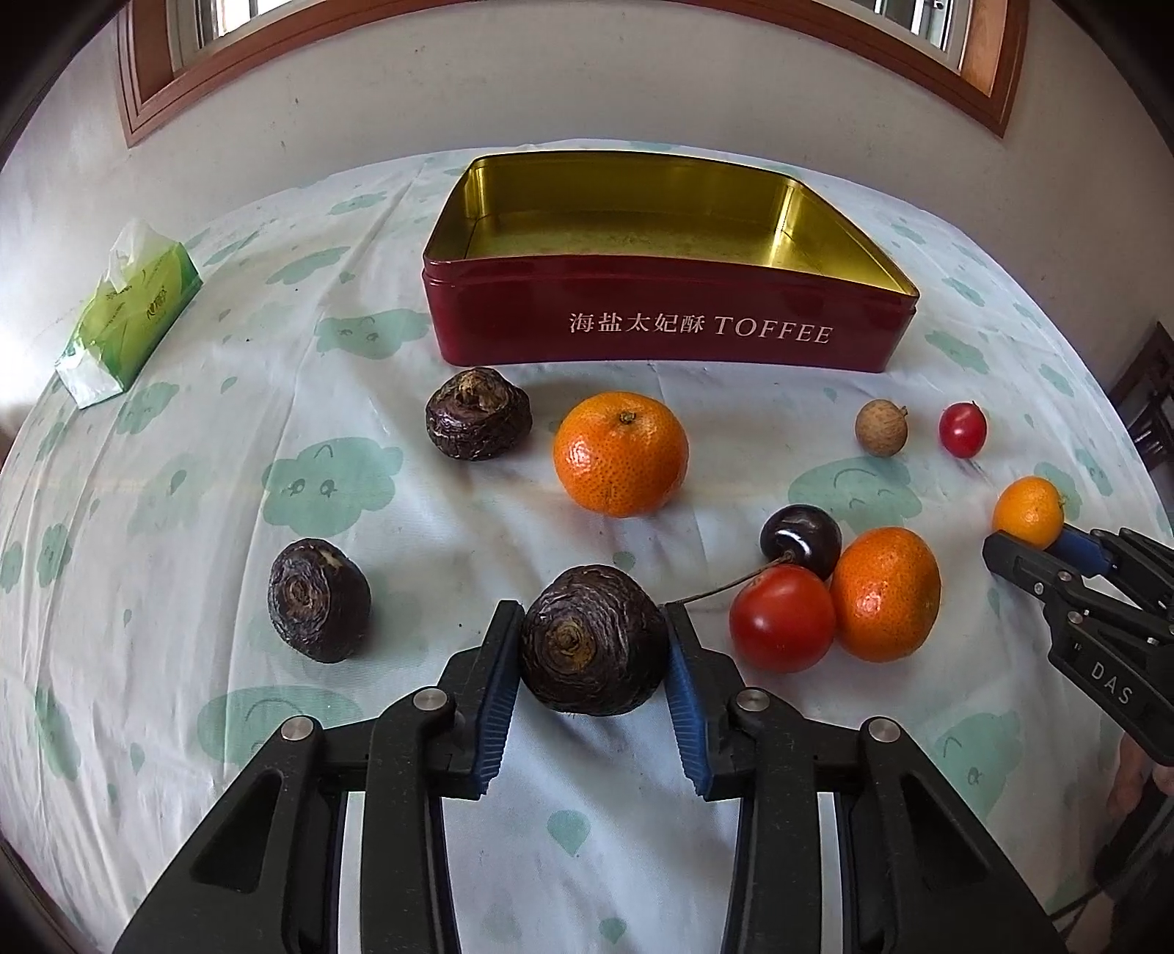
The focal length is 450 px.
If some code reports x(the tin itself) < x(the tomato near <780, 617>) for this photo, which way across the image, right or left, does its x-axis run?
(A) left
(B) right
Answer: (B) right
To get the tomato near <780, 617> sliding toward the tin itself, which side of it do I hit, left or right, camera view?
(A) left
(B) right
Answer: (B) right
